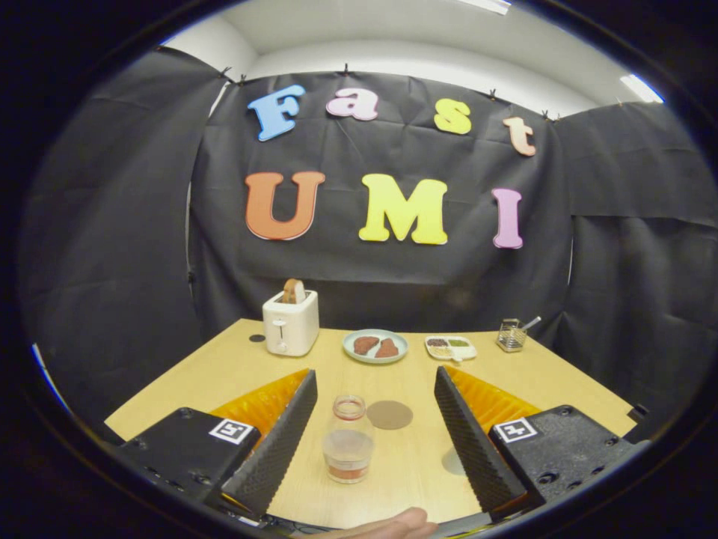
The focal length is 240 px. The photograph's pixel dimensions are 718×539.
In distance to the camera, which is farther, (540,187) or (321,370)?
(540,187)

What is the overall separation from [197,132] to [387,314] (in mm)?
1245

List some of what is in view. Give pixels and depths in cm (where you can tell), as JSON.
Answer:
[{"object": "small clear bottle", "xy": [348, 442]}, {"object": "pale round plate", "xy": [352, 350], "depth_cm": 66.8}, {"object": "round brown coaster", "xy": [389, 414], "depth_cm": 38.2}, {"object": "wire basket", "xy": [511, 335]}, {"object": "small divided tray", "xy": [450, 347], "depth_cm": 67.7}, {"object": "small dark disc", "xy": [256, 338], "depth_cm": 73.1}]

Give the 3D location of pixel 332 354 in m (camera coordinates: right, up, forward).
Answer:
(-0.078, -0.275, 0.655)

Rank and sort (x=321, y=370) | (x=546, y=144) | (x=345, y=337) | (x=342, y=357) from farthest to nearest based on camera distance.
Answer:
(x=546, y=144)
(x=345, y=337)
(x=342, y=357)
(x=321, y=370)

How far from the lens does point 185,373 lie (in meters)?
0.444

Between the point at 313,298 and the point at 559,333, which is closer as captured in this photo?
the point at 313,298

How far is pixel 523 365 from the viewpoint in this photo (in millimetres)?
532

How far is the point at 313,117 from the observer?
85.5 cm

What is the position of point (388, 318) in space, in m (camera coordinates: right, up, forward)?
(0.111, -0.212, 0.906)

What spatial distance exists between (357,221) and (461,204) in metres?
0.430

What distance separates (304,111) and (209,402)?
1.216 metres

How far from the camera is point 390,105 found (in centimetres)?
85.9

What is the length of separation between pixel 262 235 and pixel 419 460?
917mm

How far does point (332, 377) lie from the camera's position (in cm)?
52.2

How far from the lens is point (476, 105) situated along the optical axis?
866mm

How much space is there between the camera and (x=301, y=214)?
0.883m

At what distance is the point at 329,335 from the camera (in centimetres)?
80.4
